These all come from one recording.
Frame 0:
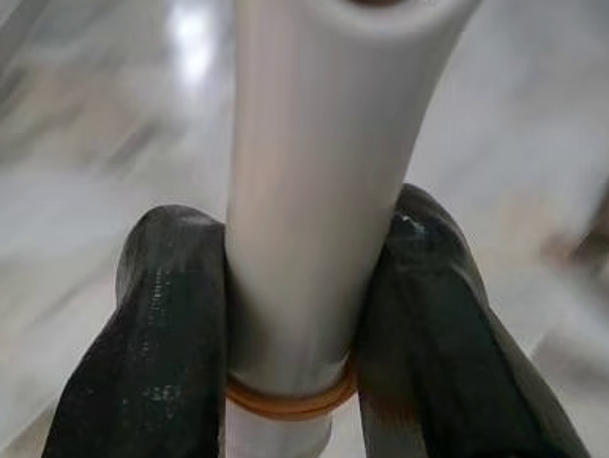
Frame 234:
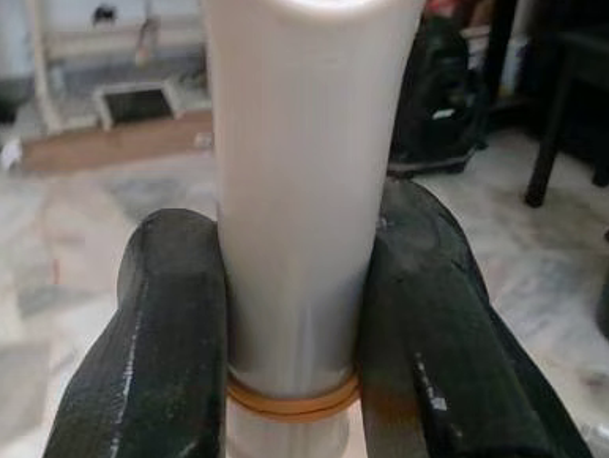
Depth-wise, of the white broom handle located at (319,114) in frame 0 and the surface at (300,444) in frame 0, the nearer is the white broom handle located at (319,114) in frame 0.
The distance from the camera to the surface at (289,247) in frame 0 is 7.5 cm.
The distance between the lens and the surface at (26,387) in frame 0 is 92.1 cm.
